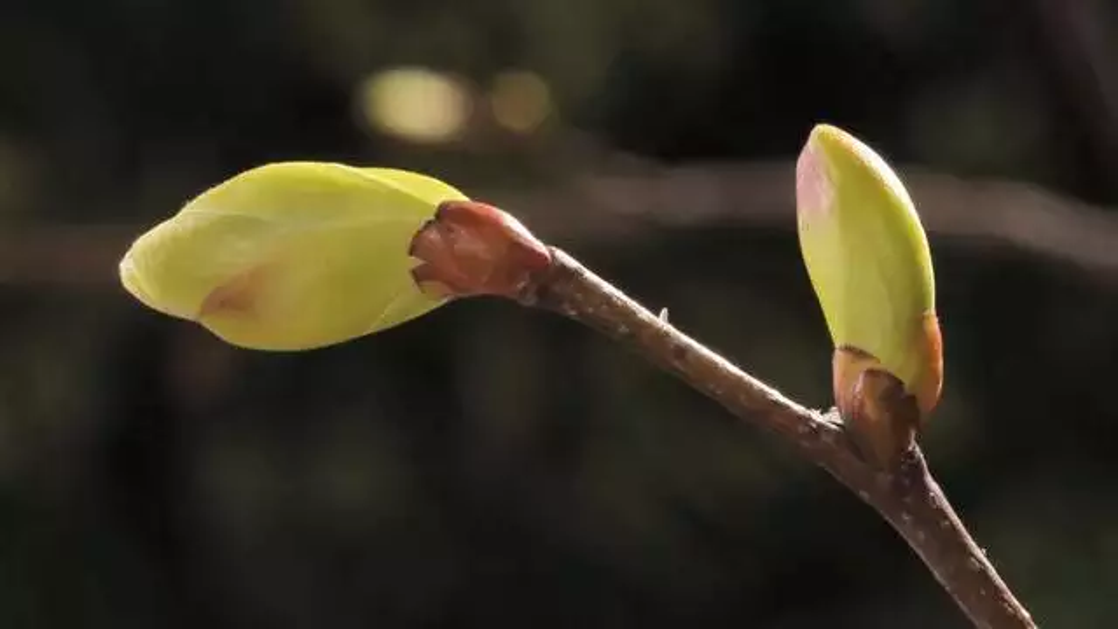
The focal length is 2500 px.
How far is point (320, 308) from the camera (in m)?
0.099
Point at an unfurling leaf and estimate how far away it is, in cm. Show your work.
Pixel: (292, 254)
Opposite edges: (121, 278), (463, 198)
Size in pixels = √((463 - 121)² + (278 - 198)²) = 351 px
Real size ≈ 1.4 cm
Depth = focal length · real size / size in pixels = 2500 · 1.4 / 351 = 10.0 cm
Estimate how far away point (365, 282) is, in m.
0.099
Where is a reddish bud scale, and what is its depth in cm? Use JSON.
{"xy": [476, 252], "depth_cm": 9.9}
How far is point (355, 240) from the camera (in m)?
0.100
